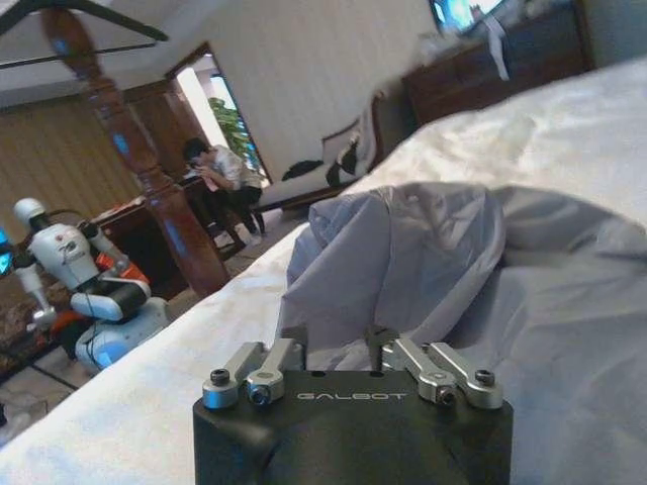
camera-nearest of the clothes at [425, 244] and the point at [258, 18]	The clothes at [425, 244]
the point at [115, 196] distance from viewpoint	5.09 m
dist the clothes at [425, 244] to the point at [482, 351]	0.11 m
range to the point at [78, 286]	2.42 m
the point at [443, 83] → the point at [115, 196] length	4.21 m
